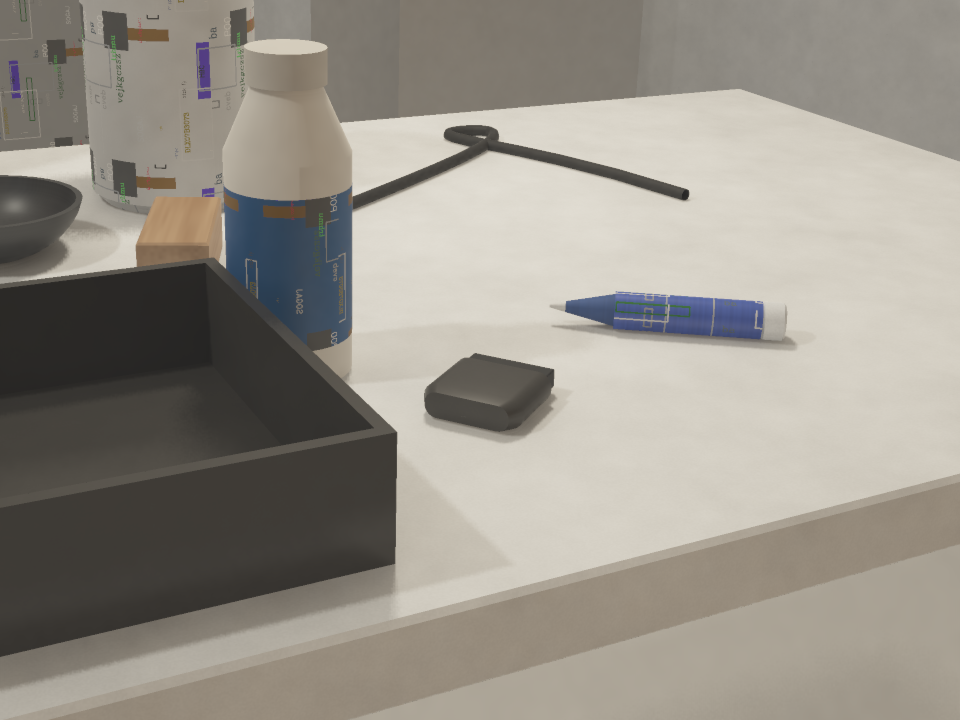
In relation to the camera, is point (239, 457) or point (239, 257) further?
point (239, 257)

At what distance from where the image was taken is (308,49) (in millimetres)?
513

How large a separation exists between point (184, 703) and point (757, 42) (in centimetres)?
291.6

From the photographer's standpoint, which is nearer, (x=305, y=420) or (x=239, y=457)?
(x=239, y=457)

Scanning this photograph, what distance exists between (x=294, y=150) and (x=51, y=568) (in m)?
0.193

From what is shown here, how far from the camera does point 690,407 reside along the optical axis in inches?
21.28

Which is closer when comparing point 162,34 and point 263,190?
point 263,190

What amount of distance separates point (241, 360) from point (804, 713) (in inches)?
47.74

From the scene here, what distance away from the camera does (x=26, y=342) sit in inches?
20.44

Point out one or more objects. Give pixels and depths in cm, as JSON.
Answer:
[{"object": "plug", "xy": [489, 392], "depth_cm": 51.7}]

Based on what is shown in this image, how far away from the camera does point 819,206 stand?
31.43 inches

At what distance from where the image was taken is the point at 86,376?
0.535 metres

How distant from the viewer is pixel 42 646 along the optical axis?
0.382 m

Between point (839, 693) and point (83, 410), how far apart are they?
1.282 m

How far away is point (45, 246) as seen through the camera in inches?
26.11

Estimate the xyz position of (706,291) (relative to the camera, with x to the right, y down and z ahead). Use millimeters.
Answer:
(105, -32, 662)

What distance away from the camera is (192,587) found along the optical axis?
39.7 cm

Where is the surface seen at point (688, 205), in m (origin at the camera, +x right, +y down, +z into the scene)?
(0.116, -0.086, 0.791)
